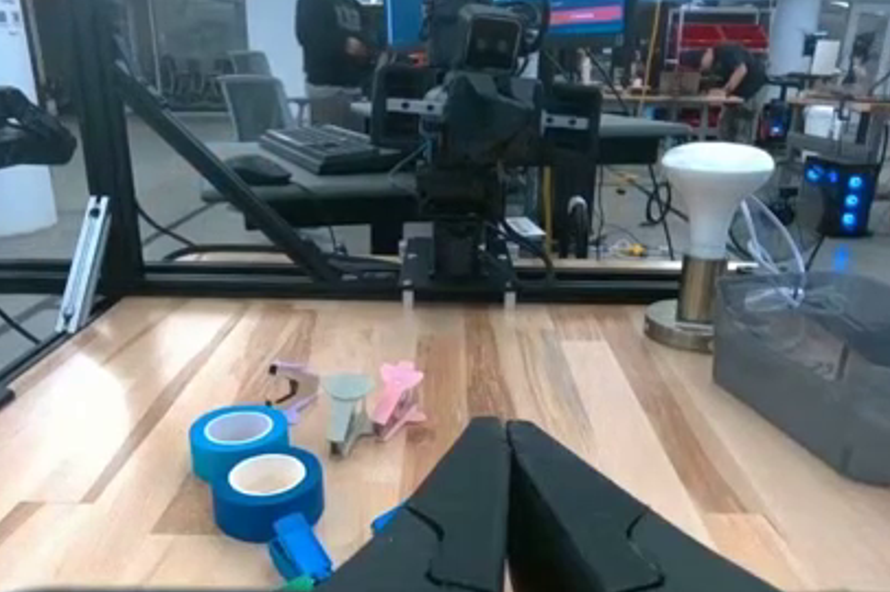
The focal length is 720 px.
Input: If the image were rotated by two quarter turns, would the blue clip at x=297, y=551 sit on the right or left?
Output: right
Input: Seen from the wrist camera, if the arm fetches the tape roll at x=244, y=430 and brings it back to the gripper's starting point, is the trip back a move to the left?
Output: no
